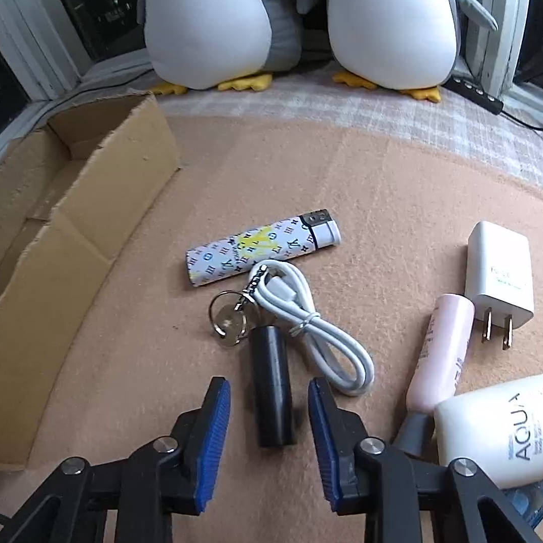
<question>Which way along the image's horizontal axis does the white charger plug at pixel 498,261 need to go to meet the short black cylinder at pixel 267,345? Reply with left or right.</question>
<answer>left</answer>
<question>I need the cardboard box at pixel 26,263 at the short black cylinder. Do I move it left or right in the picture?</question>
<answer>right</answer>
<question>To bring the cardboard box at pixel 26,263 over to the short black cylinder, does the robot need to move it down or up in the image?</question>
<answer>down</answer>
